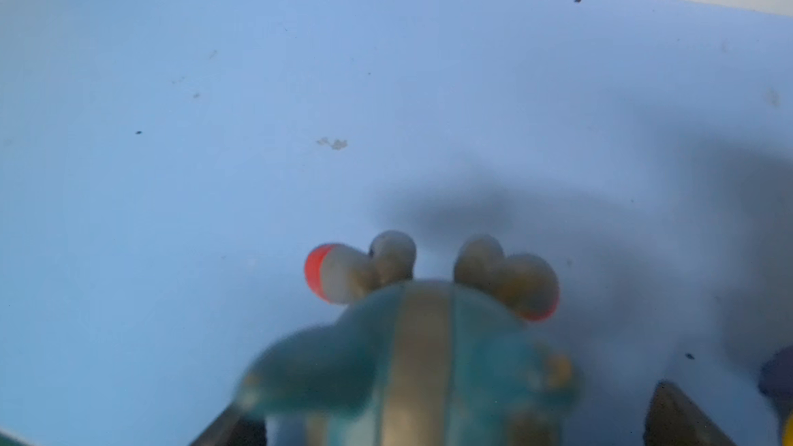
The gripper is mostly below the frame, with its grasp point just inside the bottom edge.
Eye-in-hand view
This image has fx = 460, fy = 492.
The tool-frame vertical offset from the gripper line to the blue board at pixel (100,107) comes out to 2.9 cm up.
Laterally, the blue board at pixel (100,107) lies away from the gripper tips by 12.6 cm left.
